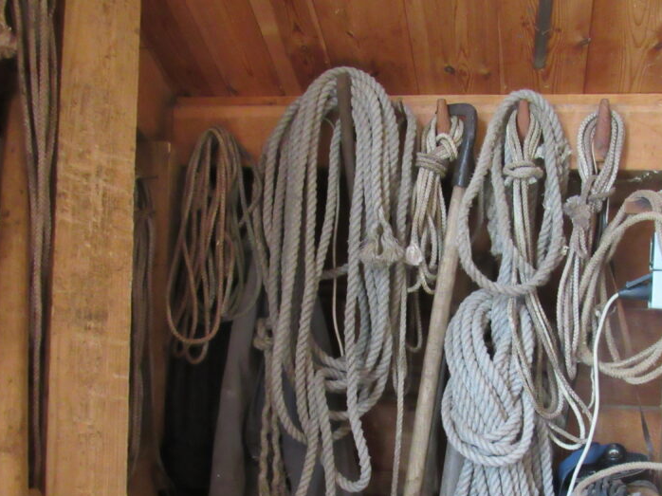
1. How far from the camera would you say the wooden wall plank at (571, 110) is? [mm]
roughly 1715 mm
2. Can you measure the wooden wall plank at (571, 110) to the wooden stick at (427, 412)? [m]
roughly 0.663 m
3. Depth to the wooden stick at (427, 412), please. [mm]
roughly 1689 mm
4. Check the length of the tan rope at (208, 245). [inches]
roughly 18.6 in
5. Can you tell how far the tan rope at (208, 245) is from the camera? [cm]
roughly 172.6 cm
